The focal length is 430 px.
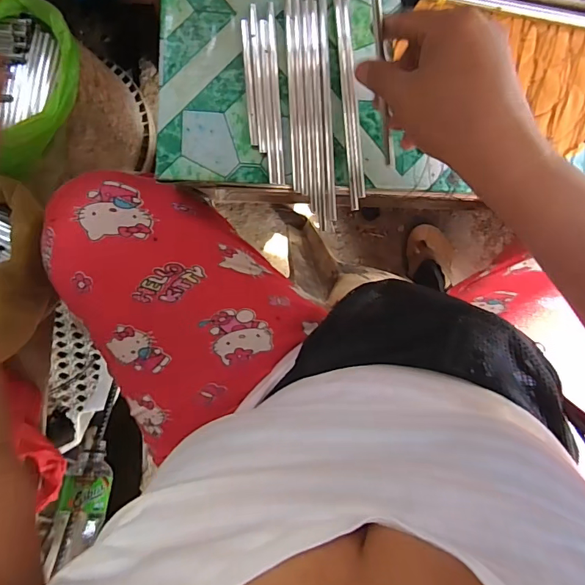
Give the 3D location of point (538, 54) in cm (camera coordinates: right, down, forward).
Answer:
(19.7, -19.5, 33.2)

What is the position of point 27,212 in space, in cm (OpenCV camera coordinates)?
(-25.5, -8.0, 39.6)

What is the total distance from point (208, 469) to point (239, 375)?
152 millimetres

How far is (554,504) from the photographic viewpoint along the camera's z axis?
0.756ft

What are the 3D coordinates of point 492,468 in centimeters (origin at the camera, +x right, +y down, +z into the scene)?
(10.2, 8.7, 24.0)

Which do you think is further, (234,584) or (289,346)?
(289,346)

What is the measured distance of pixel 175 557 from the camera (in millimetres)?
224

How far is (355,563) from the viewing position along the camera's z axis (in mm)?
226

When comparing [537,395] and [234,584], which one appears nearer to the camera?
[234,584]

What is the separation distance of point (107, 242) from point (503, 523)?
0.311 meters

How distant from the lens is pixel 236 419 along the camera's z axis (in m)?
0.298

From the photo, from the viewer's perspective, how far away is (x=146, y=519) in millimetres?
244

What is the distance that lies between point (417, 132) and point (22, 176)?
0.395 metres

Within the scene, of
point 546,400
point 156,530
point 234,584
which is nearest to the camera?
point 234,584

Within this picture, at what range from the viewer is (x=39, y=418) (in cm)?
45.8

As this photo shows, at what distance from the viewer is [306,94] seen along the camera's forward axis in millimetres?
322

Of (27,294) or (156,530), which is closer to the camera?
(156,530)

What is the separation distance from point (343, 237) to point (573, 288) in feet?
2.339

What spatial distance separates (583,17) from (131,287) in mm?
418

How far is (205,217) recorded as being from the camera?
407mm

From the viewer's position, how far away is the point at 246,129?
324mm

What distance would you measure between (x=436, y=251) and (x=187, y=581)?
85.5 cm

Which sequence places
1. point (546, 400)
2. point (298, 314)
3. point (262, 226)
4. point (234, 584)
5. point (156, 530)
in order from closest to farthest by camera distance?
1. point (234, 584)
2. point (156, 530)
3. point (546, 400)
4. point (298, 314)
5. point (262, 226)
